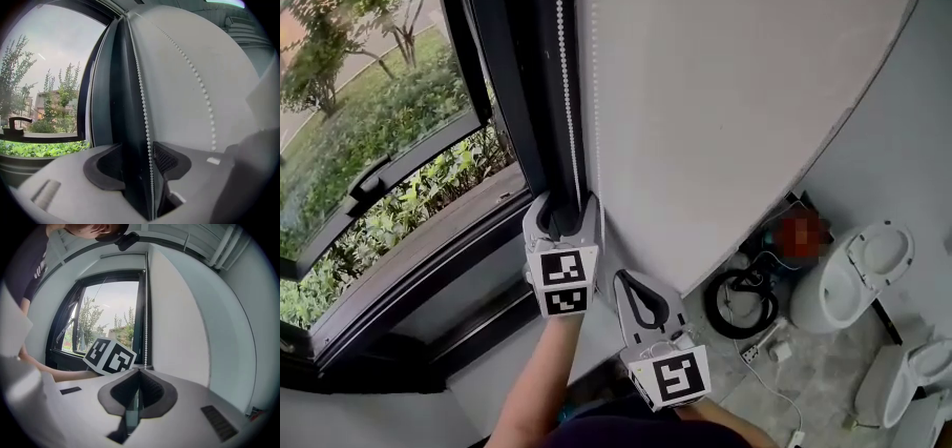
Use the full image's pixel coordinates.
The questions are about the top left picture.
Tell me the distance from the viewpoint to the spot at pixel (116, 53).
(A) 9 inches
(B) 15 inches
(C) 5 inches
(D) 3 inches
(C) 5 inches
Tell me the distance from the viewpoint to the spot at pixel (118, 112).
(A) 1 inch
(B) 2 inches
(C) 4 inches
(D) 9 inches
(C) 4 inches
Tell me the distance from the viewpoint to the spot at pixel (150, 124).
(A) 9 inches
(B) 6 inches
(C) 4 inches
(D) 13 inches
(C) 4 inches
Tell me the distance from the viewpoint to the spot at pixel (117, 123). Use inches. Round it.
4 inches
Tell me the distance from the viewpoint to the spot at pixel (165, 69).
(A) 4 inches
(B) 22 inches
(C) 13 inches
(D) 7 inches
(A) 4 inches
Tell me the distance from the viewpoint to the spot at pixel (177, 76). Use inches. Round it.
4 inches
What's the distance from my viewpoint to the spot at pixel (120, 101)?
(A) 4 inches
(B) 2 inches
(A) 4 inches
